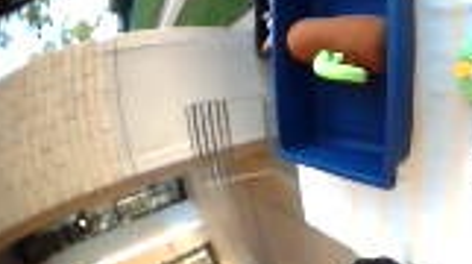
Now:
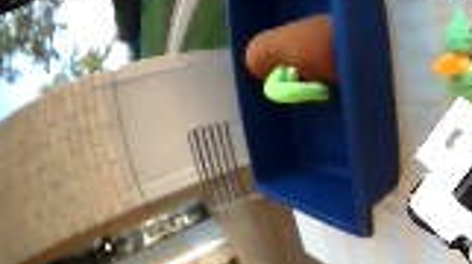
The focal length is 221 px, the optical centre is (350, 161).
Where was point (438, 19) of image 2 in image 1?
[460, 35]
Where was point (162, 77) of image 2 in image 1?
[163, 50]
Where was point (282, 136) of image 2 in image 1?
[306, 112]
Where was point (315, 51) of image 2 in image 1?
[362, 42]
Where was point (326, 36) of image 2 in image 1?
[374, 32]
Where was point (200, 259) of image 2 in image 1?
[175, 241]
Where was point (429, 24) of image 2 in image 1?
[451, 38]
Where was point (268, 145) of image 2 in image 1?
[294, 117]
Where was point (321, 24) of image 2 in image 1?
[369, 21]
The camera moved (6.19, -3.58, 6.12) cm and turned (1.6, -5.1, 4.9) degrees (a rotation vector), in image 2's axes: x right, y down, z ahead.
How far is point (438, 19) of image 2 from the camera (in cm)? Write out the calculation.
In image 1: (460, 35)
Lens distortion: too large to triangulate
Estimated depth: about 18.5 cm
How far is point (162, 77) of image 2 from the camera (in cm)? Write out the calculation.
In image 1: (163, 50)
Lens distortion: too large to triangulate
Estimated depth: about 97.7 cm
